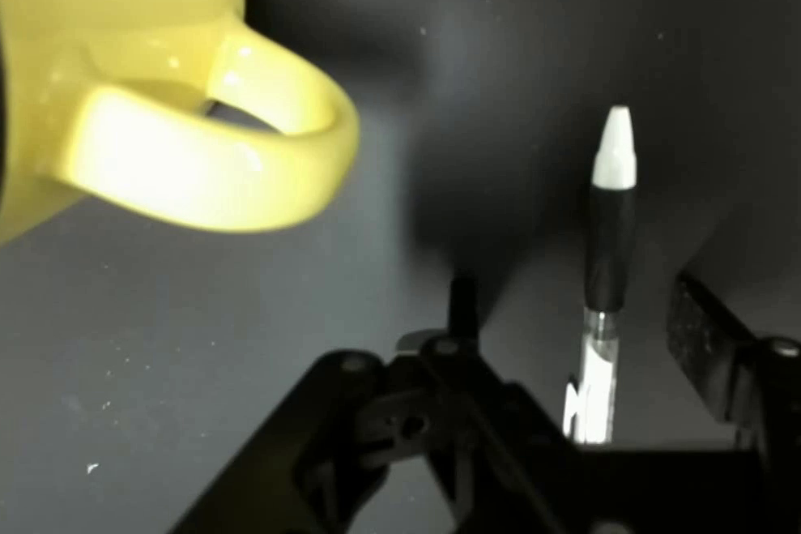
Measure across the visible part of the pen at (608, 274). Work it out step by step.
True size ≈ 1.1 cm
Opposite edges: (586, 272), (627, 277)
Size in pixels = √((627 − 586)² + (277 − 272)²) = 41 px
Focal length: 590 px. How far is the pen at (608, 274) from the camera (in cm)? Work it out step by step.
Depth = focal length × true size ÷ size in pixels = 590 × 1.1 ÷ 41 = 15.8 cm
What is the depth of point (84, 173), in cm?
7.7
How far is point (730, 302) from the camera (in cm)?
16.9
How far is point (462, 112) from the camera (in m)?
0.148
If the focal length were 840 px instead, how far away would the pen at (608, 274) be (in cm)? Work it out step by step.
Depth = focal length × true size ÷ size in pixels = 840 × 1.1 ÷ 41 = 22.5 cm
